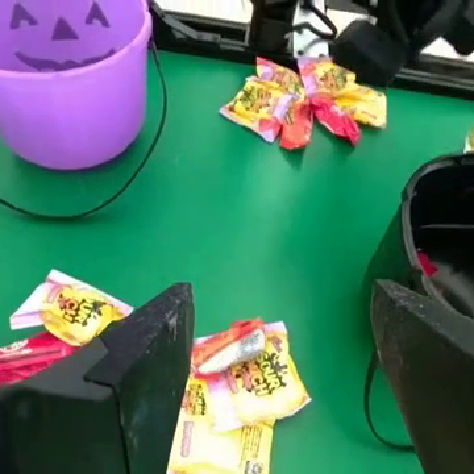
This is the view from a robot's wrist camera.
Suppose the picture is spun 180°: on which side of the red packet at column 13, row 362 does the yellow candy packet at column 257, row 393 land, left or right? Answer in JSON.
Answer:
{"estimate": "left"}
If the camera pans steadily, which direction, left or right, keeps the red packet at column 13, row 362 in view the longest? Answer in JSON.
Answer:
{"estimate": "left"}
